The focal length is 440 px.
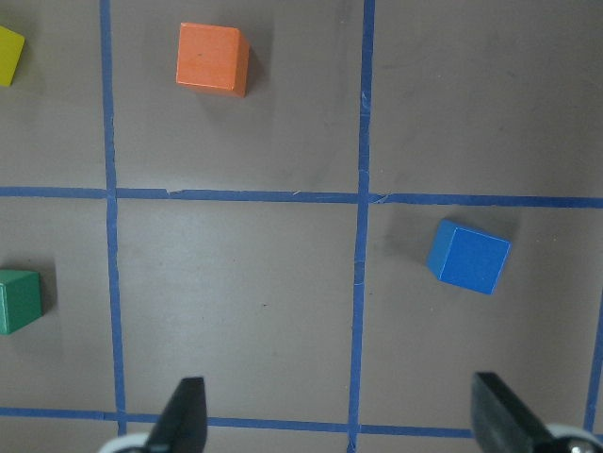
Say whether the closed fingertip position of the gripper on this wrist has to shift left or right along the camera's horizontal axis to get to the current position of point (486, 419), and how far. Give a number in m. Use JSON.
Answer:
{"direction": "right", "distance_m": 0.044}

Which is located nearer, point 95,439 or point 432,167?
point 432,167

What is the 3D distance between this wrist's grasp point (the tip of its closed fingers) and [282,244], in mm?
274

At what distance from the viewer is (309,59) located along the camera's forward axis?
40.1cm

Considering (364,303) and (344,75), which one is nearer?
(344,75)

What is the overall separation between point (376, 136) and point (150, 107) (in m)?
0.22

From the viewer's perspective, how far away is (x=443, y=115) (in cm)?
40.2

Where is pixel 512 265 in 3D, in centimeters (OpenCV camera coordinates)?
(19.8, 4.1, 42.1)

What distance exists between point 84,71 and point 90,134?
59mm

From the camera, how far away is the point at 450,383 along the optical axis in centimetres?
44.2

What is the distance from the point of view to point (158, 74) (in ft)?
1.34

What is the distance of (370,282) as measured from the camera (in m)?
0.43

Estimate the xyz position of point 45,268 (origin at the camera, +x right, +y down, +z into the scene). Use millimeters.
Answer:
(-267, 46, 443)

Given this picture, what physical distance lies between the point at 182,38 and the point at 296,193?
16.6 centimetres

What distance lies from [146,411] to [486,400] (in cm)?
42.6

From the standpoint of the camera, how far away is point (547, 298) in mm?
424

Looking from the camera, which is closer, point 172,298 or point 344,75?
point 344,75

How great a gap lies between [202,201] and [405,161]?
19.9cm

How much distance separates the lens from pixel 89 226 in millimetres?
435

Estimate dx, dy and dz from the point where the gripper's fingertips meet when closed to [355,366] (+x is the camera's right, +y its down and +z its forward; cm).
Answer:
(3.9, 8.6, 28.4)

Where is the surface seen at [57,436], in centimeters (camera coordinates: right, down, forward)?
(-27.3, 23.2, 47.2)

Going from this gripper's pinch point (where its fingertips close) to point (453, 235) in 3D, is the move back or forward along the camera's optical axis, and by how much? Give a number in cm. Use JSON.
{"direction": "forward", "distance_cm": 21.4}

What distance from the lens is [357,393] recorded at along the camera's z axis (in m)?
0.45

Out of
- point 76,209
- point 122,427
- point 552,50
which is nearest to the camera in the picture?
point 552,50

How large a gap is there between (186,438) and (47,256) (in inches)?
15.53

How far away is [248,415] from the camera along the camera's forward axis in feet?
1.50

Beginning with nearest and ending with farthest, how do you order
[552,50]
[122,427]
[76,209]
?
[552,50] → [76,209] → [122,427]
